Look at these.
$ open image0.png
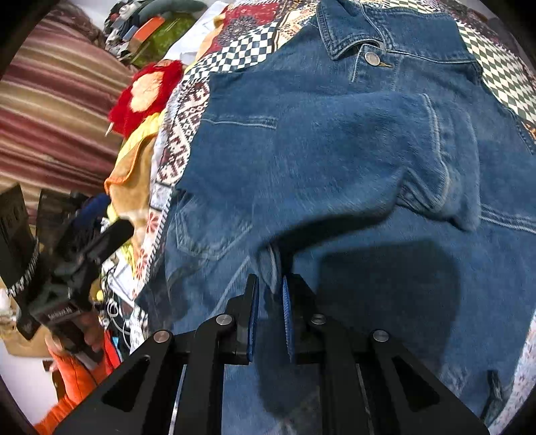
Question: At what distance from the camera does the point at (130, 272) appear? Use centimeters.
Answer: 51.2 cm

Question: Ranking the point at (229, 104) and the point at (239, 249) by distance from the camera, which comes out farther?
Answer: The point at (229, 104)

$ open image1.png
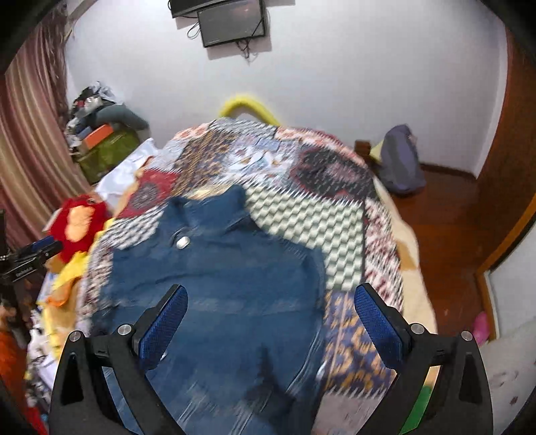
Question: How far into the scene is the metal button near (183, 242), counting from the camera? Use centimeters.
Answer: 34.1 cm

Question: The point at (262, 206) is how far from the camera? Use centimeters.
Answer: 41.2 cm

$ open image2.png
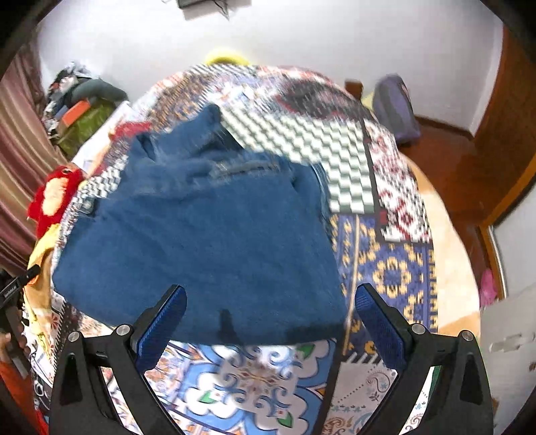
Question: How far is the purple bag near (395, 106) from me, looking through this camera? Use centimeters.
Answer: 94.4 cm

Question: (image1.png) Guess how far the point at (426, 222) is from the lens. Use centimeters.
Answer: 105.0 cm

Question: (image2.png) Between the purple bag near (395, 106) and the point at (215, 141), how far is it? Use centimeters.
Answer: 125.4 cm

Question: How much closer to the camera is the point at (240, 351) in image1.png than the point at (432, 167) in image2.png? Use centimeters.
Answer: 74.4 cm

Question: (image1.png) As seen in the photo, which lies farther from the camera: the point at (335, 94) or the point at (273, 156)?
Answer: The point at (335, 94)

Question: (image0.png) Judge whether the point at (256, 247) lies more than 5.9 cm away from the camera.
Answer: Yes

